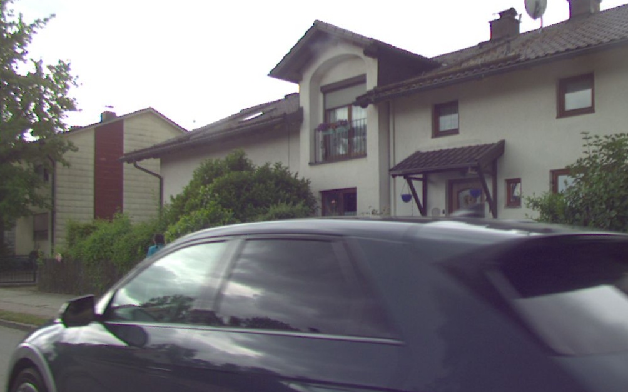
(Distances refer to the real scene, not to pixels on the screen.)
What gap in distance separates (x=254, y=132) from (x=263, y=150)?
0.66m

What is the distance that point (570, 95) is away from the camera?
39.7 ft

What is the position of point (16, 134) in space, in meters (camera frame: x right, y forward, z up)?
(-12.68, 28.74, 2.52)

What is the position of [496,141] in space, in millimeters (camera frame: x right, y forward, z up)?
(3941, 13139, 1144)

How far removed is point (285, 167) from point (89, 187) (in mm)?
18033

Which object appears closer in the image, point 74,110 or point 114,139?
point 74,110

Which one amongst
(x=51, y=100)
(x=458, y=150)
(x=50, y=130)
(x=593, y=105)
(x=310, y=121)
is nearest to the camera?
(x=593, y=105)

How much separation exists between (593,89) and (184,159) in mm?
15172

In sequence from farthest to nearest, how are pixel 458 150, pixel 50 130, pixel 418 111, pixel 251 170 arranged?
pixel 50 130, pixel 251 170, pixel 418 111, pixel 458 150

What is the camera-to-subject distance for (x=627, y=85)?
36.2 feet

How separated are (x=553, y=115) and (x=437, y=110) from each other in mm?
3074

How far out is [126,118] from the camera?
34.3m

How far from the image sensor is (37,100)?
30408mm

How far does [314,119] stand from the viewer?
57.4ft

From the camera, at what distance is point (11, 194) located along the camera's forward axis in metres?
28.2

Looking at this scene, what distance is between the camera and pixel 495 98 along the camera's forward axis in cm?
1317

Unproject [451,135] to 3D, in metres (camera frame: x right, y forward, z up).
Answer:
(3.16, 14.00, 1.33)

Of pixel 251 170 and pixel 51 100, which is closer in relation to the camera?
pixel 251 170

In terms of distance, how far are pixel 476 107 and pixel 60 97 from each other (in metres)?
23.4

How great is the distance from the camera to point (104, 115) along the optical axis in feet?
125

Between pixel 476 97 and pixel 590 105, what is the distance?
2546 mm

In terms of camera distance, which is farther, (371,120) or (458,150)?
(371,120)

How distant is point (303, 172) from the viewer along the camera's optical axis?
17375mm
